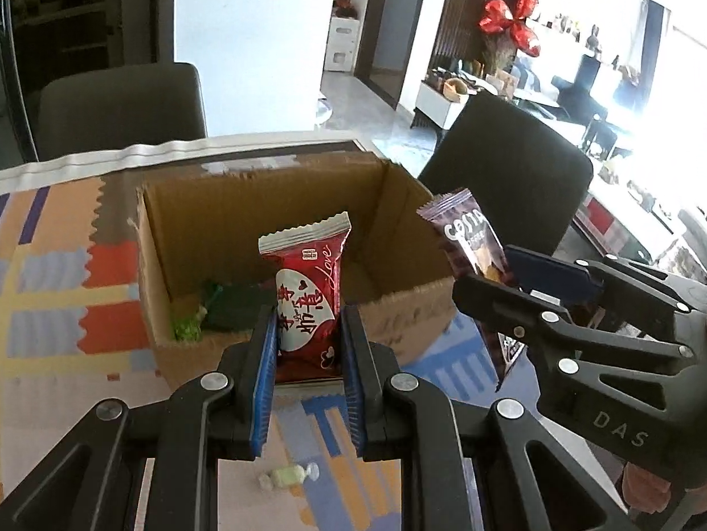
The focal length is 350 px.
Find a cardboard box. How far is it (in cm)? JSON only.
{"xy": [203, 224], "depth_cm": 29.2}
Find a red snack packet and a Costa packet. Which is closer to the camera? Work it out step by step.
Red snack packet: pixel (307, 252), depth ≈ 12.1 cm
Costa packet: pixel (469, 239), depth ≈ 14.8 cm
Compare the depths: 12.1 < 14.8
Closer to the camera: red snack packet
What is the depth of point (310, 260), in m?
0.120
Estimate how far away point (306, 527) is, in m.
0.201
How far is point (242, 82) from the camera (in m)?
1.289
